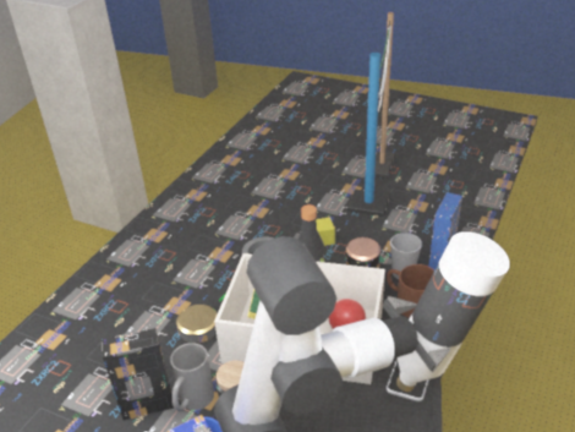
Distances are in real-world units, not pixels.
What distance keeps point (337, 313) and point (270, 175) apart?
0.633 meters

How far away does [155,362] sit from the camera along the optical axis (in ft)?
3.793

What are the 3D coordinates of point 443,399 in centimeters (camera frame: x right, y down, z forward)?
(52.3, 61.6, 217.8)

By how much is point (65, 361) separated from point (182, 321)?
0.244 meters

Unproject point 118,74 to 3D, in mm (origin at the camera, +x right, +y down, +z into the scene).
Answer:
(-671, -563, 2674)

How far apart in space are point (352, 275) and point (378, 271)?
2.24 inches

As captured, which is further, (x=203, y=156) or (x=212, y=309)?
(x=203, y=156)

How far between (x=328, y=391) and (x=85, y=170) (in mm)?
2193

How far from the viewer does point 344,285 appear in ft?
4.552

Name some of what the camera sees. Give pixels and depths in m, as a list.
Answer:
- can (197, 323): 1.363 m
- cup (406, 246): 1.496 m
- box (137, 373): 1.161 m
- bottle (453, 301): 0.924 m

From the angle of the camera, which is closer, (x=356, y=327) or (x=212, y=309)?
(x=356, y=327)

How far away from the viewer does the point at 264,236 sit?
5.368ft

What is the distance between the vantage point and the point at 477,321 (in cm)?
245.2

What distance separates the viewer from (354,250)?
1411mm

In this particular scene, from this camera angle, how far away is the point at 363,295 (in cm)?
139.2

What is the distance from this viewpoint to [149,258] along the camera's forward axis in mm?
1588

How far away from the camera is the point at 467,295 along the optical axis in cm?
90.9

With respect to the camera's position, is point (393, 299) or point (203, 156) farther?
point (203, 156)
